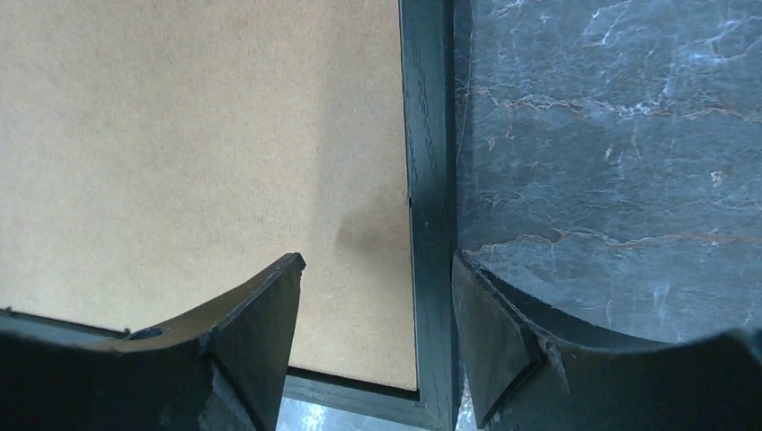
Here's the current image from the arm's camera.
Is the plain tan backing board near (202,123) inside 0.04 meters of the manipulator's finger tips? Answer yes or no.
no

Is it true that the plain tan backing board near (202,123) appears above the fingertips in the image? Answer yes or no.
yes

